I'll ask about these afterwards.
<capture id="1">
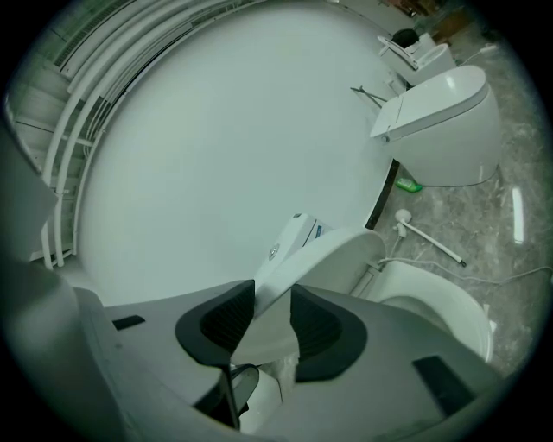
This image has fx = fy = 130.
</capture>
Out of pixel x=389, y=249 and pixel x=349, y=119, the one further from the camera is pixel x=349, y=119.
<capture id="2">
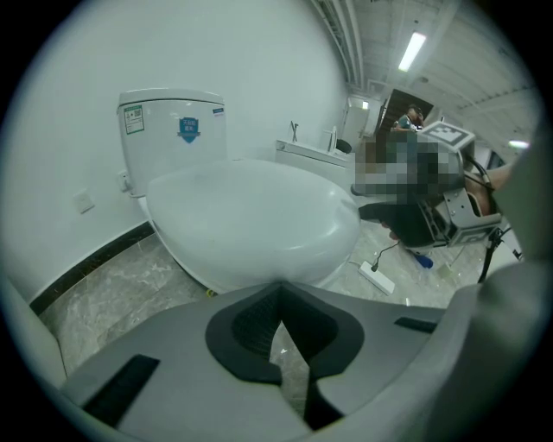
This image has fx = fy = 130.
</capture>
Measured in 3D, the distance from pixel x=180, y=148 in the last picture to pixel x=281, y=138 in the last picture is 129.8 cm.
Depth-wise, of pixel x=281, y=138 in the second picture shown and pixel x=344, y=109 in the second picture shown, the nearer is pixel x=281, y=138 in the second picture shown.
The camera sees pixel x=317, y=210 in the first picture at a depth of 78.5 cm.
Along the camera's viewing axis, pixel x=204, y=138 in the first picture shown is 67.7 cm out.
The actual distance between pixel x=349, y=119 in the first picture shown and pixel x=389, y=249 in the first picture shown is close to 94.7 cm.
